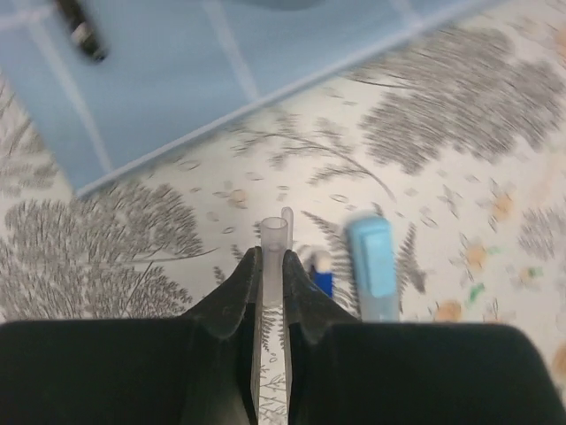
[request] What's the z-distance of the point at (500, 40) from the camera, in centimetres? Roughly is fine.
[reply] 19 cm
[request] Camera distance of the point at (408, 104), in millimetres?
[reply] 192 mm
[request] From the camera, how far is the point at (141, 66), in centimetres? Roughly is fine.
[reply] 17 cm
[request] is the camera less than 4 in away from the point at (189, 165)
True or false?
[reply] false
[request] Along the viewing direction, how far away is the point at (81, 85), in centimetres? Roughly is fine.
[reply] 17 cm
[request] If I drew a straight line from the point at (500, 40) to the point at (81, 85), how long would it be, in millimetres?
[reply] 221 mm
